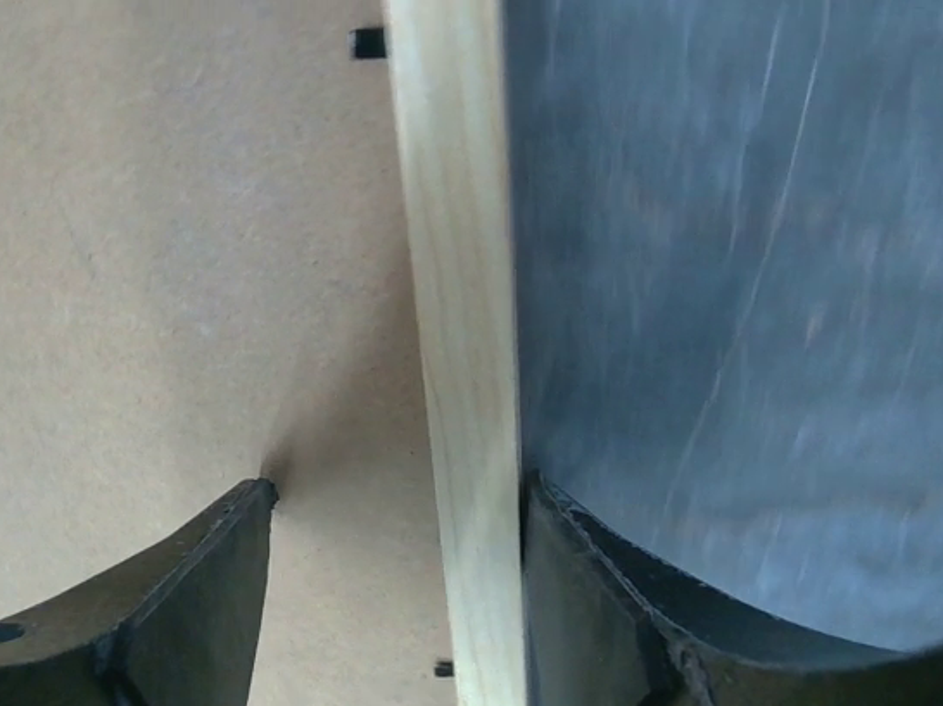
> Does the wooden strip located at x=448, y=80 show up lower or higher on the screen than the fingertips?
Higher.
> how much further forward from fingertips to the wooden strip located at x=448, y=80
2.6 cm forward.
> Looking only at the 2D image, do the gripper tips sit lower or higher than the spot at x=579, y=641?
Higher.
